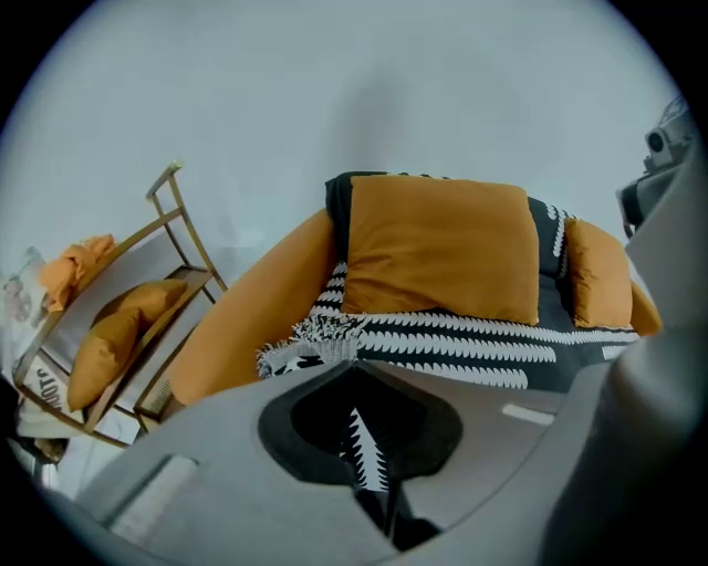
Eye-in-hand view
Input: Quick check: how far is point (370, 245) from point (441, 302)? [millimetres] No need to be exact.
Output: Point (370, 245) and point (441, 302) sit about 198mm from each other.
Input: Now find how far point (404, 305) is from point (500, 253). [millimetres] No need to be exact.
Output: The Euclidean distance from point (500, 253) to point (404, 305) measures 241mm.
Input: Quick one: depth of point (364, 274)? [millimetres] No need to be exact.
Output: Point (364, 274) appears at a camera distance of 370mm.
Input: Measure how far point (292, 254) and point (364, 274) are from each other. [millimetres] No need to be exact.
Output: The direct distance between point (292, 254) and point (364, 274) works out to 165mm.
Input: How far is point (500, 253) from me, looking through this camera? [millimetres] No need to be exact.
Output: Relative to the camera, point (500, 253) sits at a depth of 285mm.
Input: What distance separates point (404, 305) from the camera? [millimetres] No need to be exact.
Output: The range from the camera to point (404, 305) is 358mm.
Input: quick q: point (370, 245) under 500mm from the cam? Write 1 for yes and 0 for no.
Output: 1
Input: How much more distant than point (441, 302) is point (356, 249)? [millimetres] No need to be exact.
Output: How much farther point (356, 249) is than point (441, 302) from the camera: 72mm.
